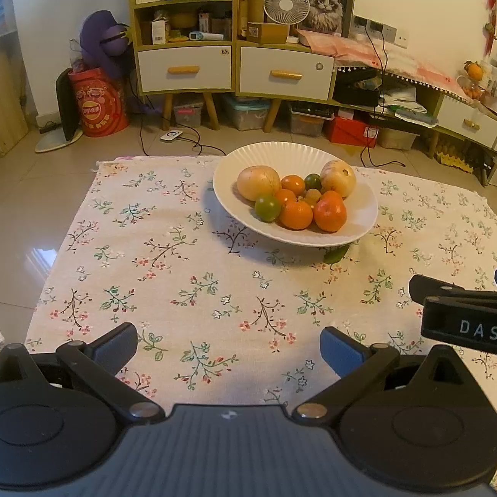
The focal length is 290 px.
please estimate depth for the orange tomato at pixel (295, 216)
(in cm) Its depth is about 30.1 cm.
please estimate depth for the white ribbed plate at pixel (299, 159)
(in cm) Its depth is about 39.3 cm.
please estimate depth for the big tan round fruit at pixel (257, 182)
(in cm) Its depth is about 30.9 cm.
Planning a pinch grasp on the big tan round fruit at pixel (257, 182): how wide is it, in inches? I'd put it at 2.0 in.
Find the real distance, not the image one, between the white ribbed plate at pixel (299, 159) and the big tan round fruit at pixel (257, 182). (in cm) Looks like 12.7 cm.
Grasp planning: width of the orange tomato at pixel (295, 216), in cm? 3.5 cm or so.
